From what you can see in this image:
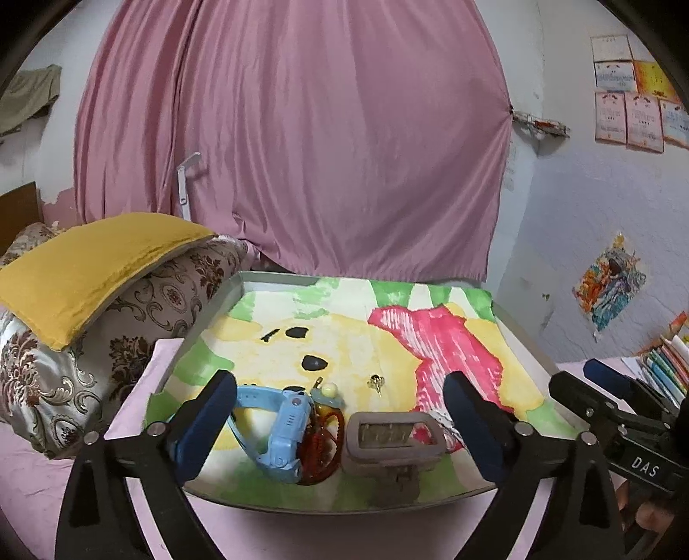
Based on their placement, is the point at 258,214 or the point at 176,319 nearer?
the point at 176,319

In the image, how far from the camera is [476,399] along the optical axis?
86mm

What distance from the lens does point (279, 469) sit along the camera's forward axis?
112 millimetres

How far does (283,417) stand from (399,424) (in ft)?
0.237

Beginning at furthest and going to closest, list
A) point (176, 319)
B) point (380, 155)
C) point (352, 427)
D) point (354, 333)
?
point (380, 155) > point (176, 319) > point (354, 333) > point (352, 427)

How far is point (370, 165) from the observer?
3.359 feet

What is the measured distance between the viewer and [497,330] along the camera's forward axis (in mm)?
309

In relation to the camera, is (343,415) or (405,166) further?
(405,166)

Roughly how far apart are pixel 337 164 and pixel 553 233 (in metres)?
1.092

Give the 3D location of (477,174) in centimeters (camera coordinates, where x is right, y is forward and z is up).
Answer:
(65.7, 105.0, 60.5)

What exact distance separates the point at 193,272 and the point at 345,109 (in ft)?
2.852

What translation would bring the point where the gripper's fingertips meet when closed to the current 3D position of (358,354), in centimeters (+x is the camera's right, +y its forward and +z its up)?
(1.8, 11.9, -1.7)

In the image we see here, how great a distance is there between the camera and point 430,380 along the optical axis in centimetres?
22.8

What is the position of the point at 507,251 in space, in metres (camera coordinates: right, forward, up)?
(0.945, 1.276, 0.276)

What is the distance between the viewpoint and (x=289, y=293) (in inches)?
12.24

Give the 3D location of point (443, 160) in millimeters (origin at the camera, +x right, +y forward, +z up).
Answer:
(460, 1005, 628)

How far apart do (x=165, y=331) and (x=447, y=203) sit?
121.2 cm

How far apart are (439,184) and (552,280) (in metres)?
0.721

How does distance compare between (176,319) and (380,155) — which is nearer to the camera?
(176,319)

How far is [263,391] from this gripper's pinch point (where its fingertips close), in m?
0.064

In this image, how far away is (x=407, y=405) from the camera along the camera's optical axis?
0.652 ft

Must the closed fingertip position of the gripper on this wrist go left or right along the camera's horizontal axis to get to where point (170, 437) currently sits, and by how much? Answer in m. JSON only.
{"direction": "left", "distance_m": 0.053}

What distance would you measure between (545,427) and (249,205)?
1.275 metres

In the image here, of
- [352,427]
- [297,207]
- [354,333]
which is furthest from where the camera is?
[297,207]

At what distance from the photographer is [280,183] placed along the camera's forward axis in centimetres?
108.6

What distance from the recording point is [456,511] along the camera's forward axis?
0.390 ft

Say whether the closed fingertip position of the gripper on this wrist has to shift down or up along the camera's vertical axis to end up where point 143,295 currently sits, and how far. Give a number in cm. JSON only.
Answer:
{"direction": "up", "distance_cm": 4.4}
